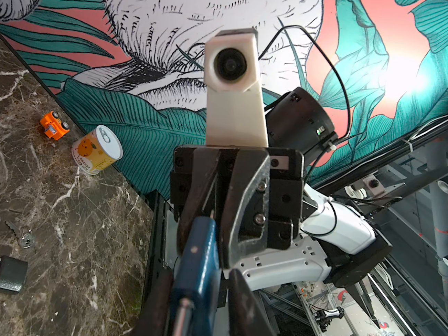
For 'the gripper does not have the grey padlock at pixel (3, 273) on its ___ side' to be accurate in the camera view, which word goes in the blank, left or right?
Right.
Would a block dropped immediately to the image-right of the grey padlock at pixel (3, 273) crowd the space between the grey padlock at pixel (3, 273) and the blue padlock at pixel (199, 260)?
Yes.
